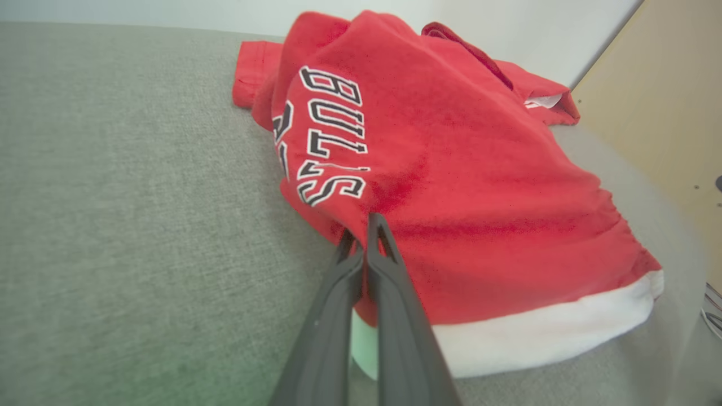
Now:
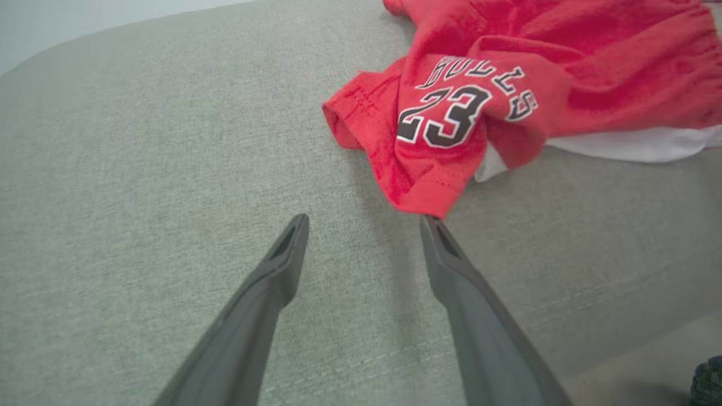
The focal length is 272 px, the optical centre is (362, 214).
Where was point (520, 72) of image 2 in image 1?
moved
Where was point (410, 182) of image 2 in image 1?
moved
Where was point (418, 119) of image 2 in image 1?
moved
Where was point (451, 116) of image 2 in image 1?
moved
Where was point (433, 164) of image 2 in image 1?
moved
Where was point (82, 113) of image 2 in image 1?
out of view
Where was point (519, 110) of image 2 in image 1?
moved
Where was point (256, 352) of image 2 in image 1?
on the gripper
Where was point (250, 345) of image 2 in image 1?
on the gripper
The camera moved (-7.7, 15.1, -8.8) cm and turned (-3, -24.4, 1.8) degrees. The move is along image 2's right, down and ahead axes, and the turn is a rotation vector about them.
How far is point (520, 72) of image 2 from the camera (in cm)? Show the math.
Match in image 1: it moved, so can't triangulate
Estimated depth ≈ 12.0 cm
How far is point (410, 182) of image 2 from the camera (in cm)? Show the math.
Match in image 1: it moved, so can't triangulate
Estimated depth ≈ 11.9 cm
